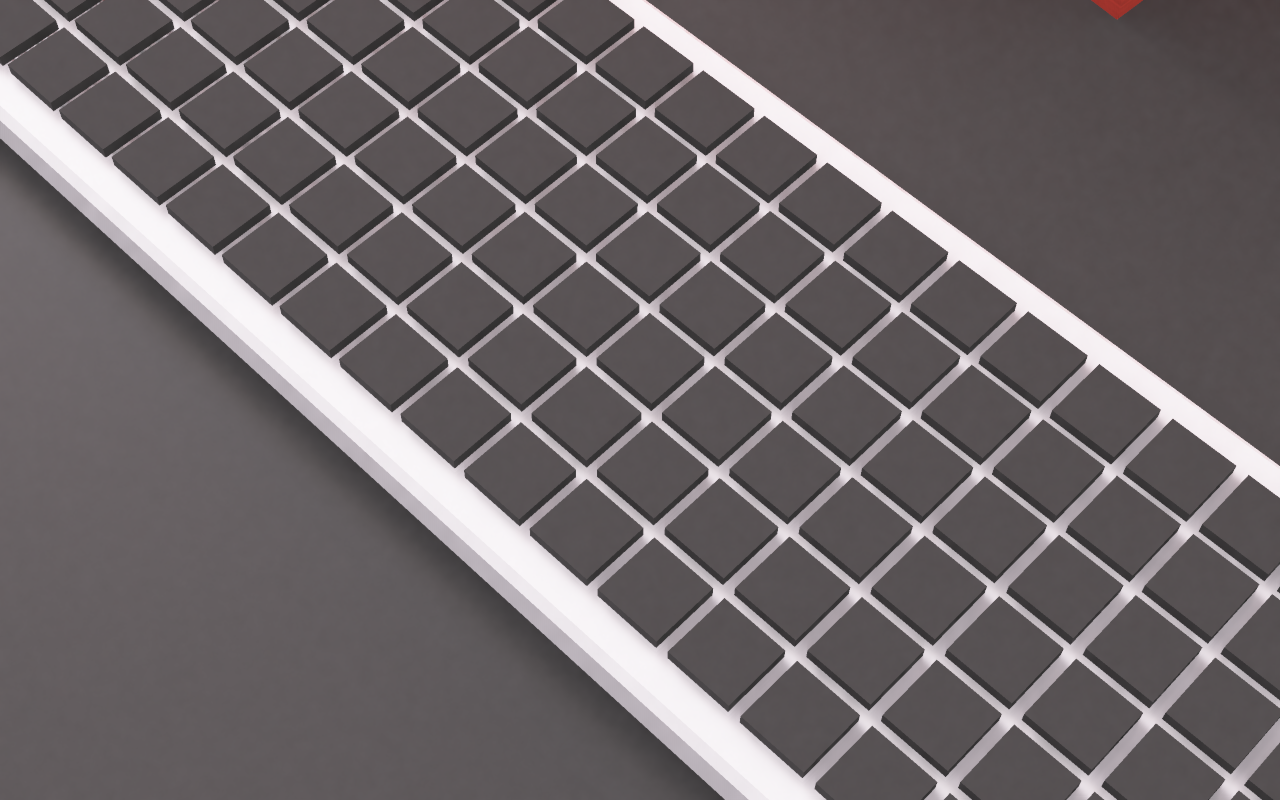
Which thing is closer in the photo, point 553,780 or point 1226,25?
point 553,780

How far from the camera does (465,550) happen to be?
41.2cm

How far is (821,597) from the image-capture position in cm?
39.8

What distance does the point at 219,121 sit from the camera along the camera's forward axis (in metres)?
0.458

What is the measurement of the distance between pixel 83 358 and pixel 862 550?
175 mm

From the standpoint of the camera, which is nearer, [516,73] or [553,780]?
[553,780]

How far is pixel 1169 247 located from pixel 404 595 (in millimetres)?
191

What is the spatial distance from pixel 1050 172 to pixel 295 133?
174 millimetres

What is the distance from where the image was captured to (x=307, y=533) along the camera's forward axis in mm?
423

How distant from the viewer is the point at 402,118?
463 millimetres

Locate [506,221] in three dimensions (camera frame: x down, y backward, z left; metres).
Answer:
(-0.039, -0.448, 0.029)

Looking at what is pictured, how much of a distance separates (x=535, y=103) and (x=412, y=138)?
1.19 inches

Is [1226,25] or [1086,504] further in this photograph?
[1226,25]

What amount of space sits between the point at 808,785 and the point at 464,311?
125 mm

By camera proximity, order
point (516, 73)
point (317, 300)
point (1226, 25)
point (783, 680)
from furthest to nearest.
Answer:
1. point (1226, 25)
2. point (516, 73)
3. point (317, 300)
4. point (783, 680)

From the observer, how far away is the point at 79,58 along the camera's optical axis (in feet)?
1.533

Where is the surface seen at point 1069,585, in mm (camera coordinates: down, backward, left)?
(36, -400, -84)

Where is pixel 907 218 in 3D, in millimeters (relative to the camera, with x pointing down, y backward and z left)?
(-40, -450, -59)

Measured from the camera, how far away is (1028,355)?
0.428 m

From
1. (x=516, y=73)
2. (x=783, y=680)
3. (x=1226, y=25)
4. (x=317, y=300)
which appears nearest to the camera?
(x=783, y=680)

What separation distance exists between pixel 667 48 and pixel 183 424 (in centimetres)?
14.0

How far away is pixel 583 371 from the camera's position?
1.393 feet

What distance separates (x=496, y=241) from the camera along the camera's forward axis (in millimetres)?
442
